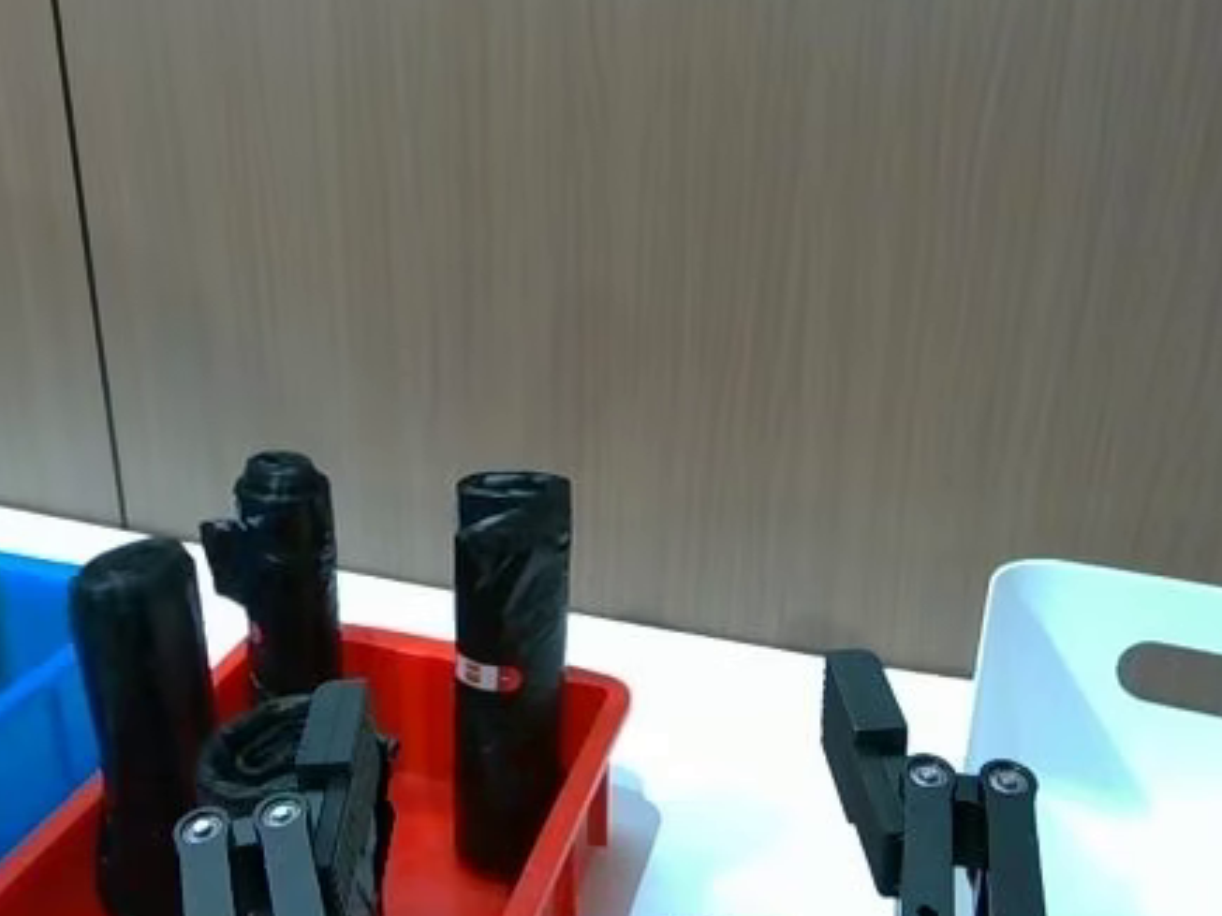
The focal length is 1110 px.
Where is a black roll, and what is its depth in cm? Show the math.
Position in the image: (512, 546)
Edges: (456, 674), (563, 674)
Apparent size = 563 − 456 = 107 px
True size ≈ 4.2 cm
Depth = focal length × true size ÷ apparent size = 1110 × 4.2 ÷ 107 = 43.6 cm
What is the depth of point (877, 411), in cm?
56.4
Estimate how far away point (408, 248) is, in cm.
62.0
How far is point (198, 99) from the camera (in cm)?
63.5
